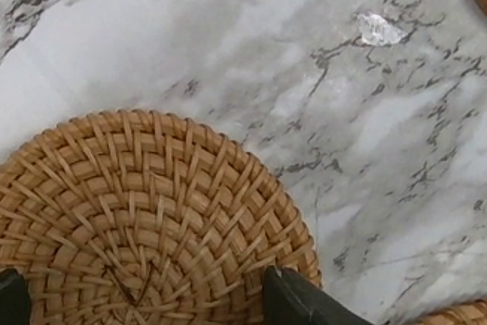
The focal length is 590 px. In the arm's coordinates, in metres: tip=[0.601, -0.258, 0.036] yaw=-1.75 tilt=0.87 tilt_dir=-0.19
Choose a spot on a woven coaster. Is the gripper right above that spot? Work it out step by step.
Woven coaster: at (142, 225)
Going straight down, the gripper lands at: (144, 280)
Error right in the picture ≈ 0.001 m
Error up in the picture ≈ 0.013 m
Picture right, in the arm's axes = (cos(yaw), sin(yaw)) = (cos(-1.75), sin(-1.75)) = (-0.178, -0.984)
Picture up, in the arm's axes = (-sin(yaw), cos(yaw)) = (0.984, -0.178)
Move = error right * picture right + error up * picture up = 0.001 * (-0.178, -0.984) + 0.013 * (0.984, -0.178) = (0.013, -0.003) m
Goal = tip + move = (0.601, -0.258) + (0.013, -0.003) = (0.614, -0.261) m
Distance to move = sqrt(0.013^2 + (-0.003)^2) = 0.013 m
Lined up (within 0.02 m)? 0.013 < 0.02, so yes
